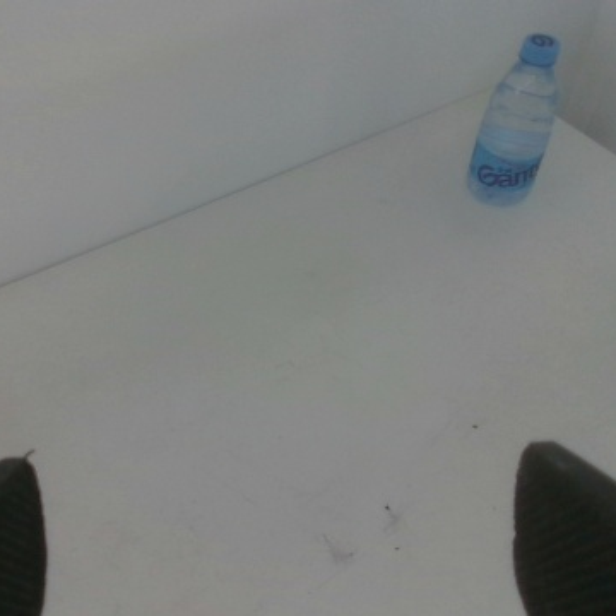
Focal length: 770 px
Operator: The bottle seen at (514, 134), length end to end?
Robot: 16.0 centimeters
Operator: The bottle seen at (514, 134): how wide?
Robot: 5.7 centimeters
